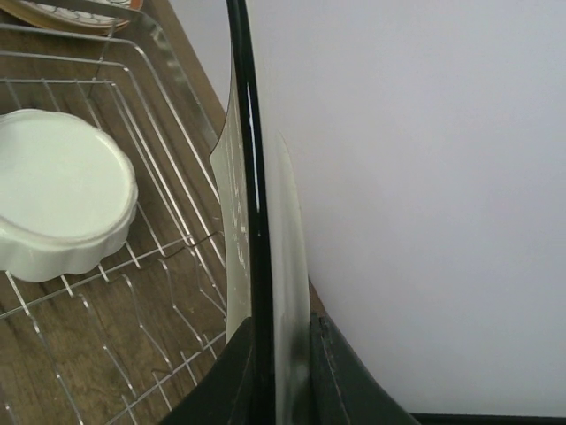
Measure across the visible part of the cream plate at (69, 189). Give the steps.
True span ≈ 13.0 cm
Edges: (68, 115), (68, 273)
Apparent span = 273 − 115 = 158 px
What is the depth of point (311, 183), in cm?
48.6
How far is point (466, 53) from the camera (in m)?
0.341
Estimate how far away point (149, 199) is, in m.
0.388
